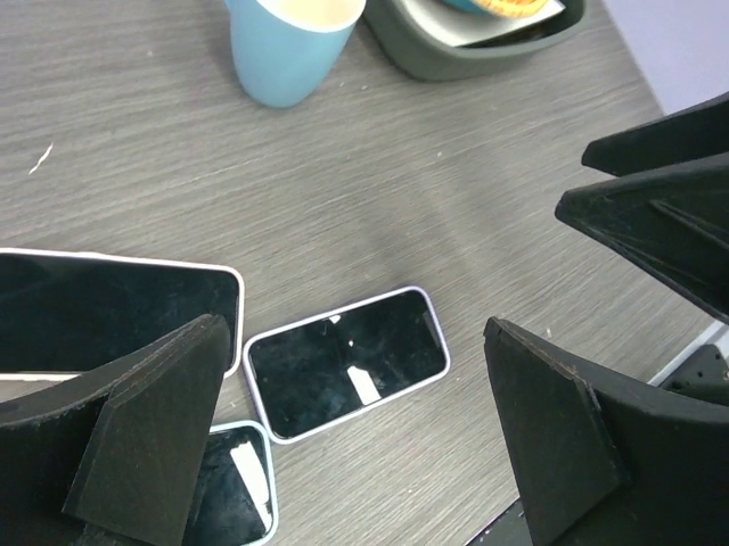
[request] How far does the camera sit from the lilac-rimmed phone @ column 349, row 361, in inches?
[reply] It's 12.6 in away.
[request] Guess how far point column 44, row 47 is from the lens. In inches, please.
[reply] The depth is 12.0 in.
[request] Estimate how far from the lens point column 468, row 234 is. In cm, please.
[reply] 40.4 cm or so.
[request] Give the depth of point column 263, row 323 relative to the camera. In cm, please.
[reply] Maybe 31.5 cm.
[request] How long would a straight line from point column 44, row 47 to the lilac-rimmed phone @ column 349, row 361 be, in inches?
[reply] 11.9 in
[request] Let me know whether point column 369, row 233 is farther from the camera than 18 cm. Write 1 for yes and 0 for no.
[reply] 1
